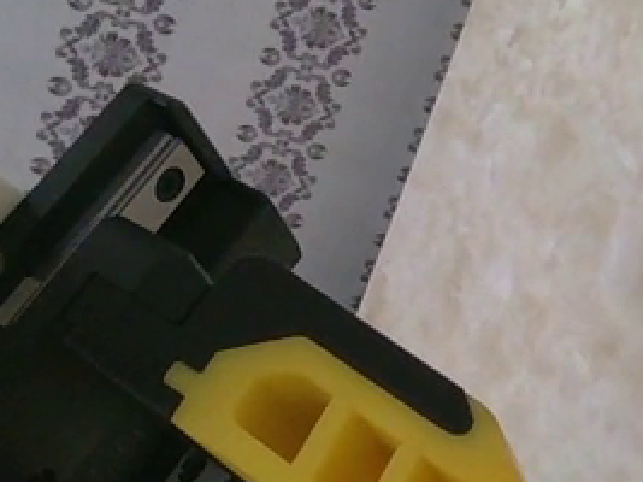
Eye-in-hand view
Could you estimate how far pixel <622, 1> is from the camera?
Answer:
48.0cm from the camera.
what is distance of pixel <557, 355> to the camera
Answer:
About 47.2cm.
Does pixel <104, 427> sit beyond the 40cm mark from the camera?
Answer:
no
